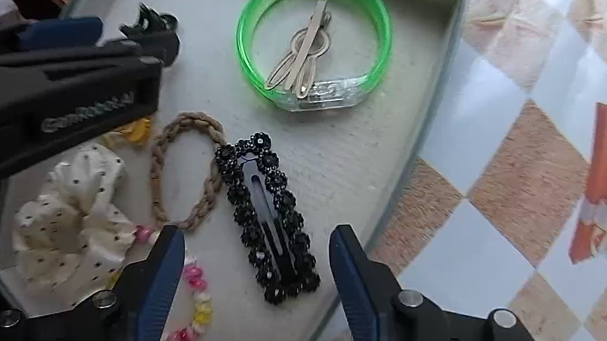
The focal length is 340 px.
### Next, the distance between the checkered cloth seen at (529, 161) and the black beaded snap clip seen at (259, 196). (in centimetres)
14 centimetres

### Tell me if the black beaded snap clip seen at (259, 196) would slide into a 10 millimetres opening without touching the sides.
no

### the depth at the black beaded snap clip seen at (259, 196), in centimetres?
16 centimetres

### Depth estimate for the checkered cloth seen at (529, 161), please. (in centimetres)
13 centimetres

